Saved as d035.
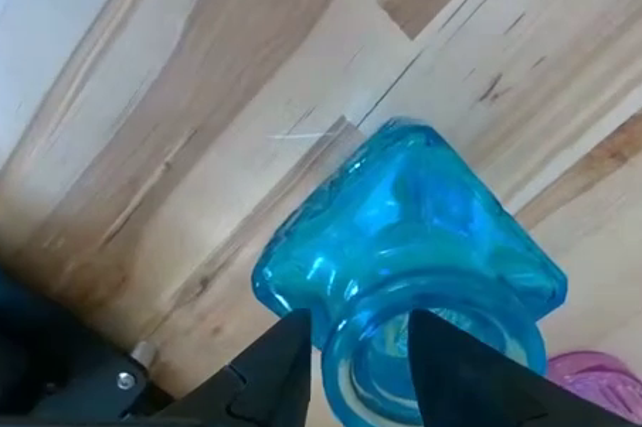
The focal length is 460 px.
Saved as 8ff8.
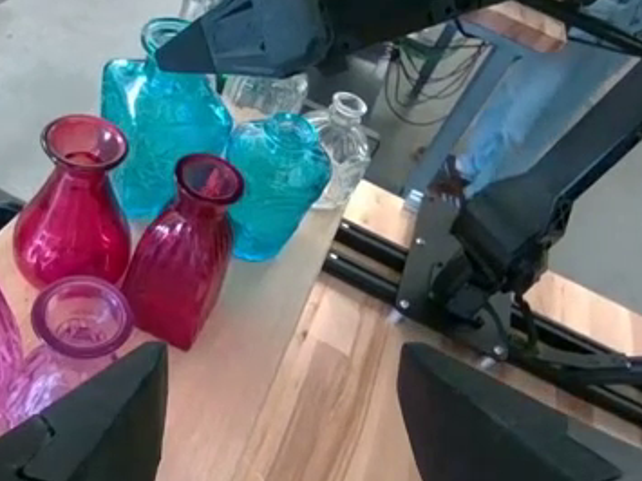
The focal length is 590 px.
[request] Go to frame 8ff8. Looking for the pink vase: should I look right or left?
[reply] Left.
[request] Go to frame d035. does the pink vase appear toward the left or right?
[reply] Right.
